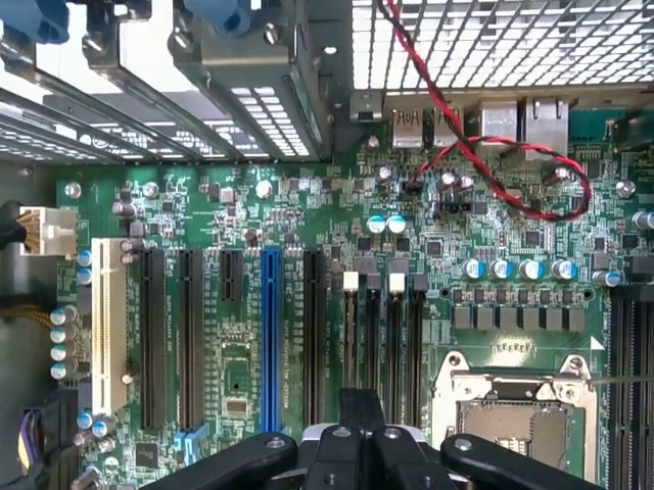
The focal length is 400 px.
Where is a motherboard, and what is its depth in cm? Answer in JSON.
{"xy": [237, 293], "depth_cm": 19.5}
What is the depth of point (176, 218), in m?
0.204
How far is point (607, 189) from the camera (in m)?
0.187
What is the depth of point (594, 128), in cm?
18.0
